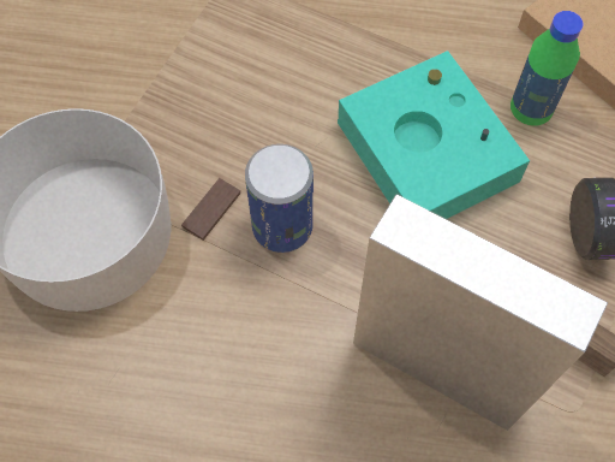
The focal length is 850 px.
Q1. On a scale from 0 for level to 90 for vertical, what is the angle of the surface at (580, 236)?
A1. 90°

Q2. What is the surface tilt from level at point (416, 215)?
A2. 0°

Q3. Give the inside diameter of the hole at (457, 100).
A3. 2 cm

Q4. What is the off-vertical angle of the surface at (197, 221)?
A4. 90°

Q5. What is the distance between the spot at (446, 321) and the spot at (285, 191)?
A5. 21 cm

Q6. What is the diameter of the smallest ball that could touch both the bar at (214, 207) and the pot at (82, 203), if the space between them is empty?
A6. 1 cm

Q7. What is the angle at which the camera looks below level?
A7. 65°

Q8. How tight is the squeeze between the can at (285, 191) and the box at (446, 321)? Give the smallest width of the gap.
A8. 10 cm

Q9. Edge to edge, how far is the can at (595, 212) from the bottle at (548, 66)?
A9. 10 cm

